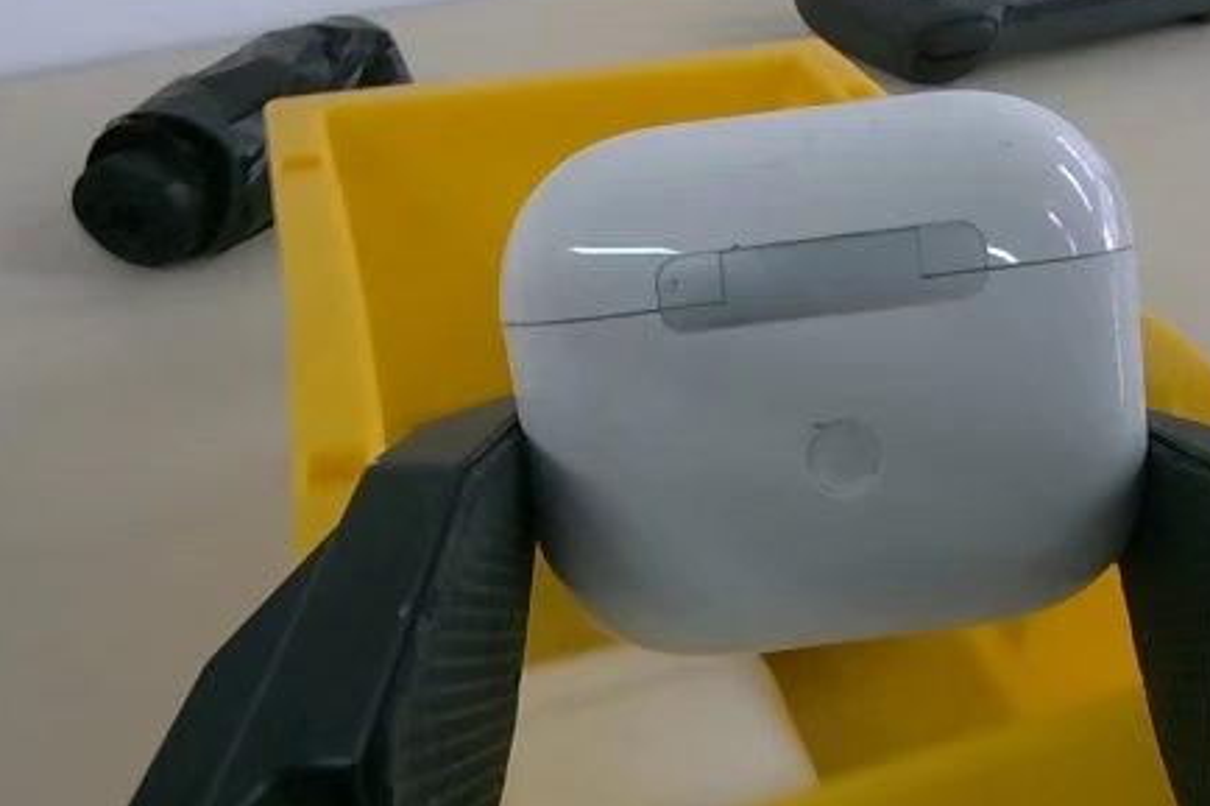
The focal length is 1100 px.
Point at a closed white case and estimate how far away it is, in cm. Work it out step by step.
Pixel: (823, 361)
Opposite edges: (520, 415), (1140, 334)
Size in the image = √((1140 - 520)² + (415 - 334)²) = 625 px
True size ≈ 5.1 cm
Distance = focal length × true size / size in the image = 1100 × 5.1 / 625 = 9.0 cm
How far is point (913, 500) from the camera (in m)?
0.088
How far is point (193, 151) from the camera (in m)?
0.343
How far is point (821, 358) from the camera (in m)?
0.087
